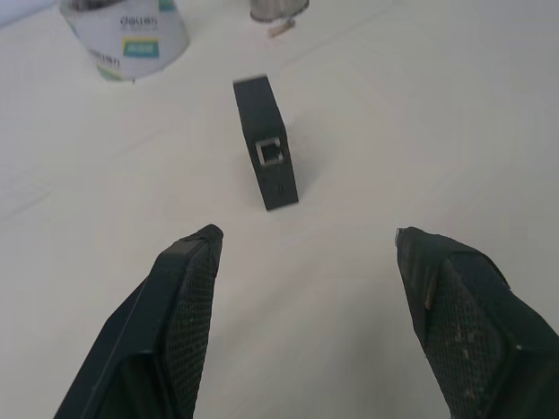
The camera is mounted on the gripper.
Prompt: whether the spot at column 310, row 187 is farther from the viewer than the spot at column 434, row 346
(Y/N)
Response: Y

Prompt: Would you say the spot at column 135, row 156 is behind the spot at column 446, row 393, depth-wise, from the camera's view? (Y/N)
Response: Y

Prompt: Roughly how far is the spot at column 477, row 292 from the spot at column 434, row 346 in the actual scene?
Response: About 0.02 m, straight-line.

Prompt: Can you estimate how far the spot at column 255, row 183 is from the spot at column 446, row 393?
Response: It's about 0.15 m.

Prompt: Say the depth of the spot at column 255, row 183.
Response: Estimated at 0.20 m.

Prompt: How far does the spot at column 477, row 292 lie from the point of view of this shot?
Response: The spot at column 477, row 292 sits about 0.06 m away.

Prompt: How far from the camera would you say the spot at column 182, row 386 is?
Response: Approximately 0.07 m.

